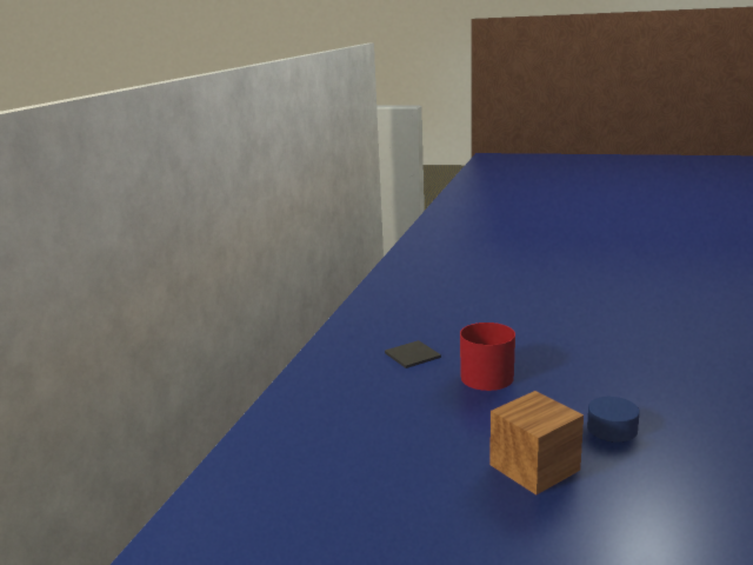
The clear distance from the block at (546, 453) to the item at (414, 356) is 193 mm.
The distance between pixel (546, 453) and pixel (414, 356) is 271 mm.
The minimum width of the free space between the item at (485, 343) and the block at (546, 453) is 102 mm.
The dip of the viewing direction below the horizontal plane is 20 degrees.
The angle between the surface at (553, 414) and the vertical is 90 degrees.
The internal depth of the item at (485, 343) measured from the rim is 48 mm.
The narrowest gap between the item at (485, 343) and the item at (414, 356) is 41 mm.
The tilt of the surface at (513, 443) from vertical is 0 degrees.
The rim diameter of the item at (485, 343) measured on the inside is 56 mm.
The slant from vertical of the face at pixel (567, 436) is 0 degrees.
